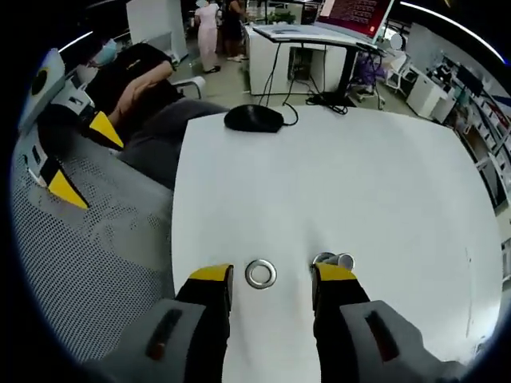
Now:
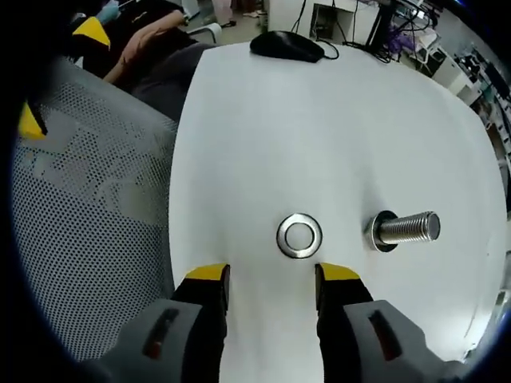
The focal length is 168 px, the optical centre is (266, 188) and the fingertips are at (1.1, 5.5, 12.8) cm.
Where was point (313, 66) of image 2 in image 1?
[274, 136]
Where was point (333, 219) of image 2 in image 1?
[284, 260]
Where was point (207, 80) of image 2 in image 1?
[193, 154]
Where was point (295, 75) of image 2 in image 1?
[259, 147]
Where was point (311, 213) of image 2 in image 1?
[268, 258]
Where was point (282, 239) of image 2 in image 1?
[249, 276]
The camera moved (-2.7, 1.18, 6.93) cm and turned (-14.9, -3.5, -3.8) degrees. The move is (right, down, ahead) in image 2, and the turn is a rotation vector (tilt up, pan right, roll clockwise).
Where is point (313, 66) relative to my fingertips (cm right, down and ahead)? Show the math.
In image 1: (274, 136)
Lens distortion: too large to triangulate
Depth by eye ≈ 18.9 cm
Right of the camera ≈ 6.9 cm
Down from the camera ≈ -17.7 cm
Offset = (right, down, depth) - fingertips = (6.9, -17.7, 18.9) - (1.1, 5.5, 12.8) = (5.8, -23.2, 6.1) cm
Between the fingers? no
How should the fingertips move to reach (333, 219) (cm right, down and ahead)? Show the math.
In image 1: (284, 260)
Lens distortion: small
Without the rotation = (284, 260) rotated by (14.9, 3.5, 3.8) degrees = (290, 214)
Disparity in x = 290 - 333 = -43 px
Pixels from centre = 290 - 266 = 24 px
Depth = (focal length * move right - pixels from centre * move ahead) / disparity = (168 * (-2.7) - 24 * 6.93) / (-43) = (-453.6 - 166.32) / (-43) = -619.92 / (-43) = 14.4 cm
Right of the camera ≈ 6.2 cm
Down from the camera ≈ 2.8 cm
Offset = (right, down, depth) - fingertips = (6.2, 2.8, 14.4) - (1.1, 5.5, 12.8) = (5.1, -2.7, 1.6) cm
Between the fingers? no
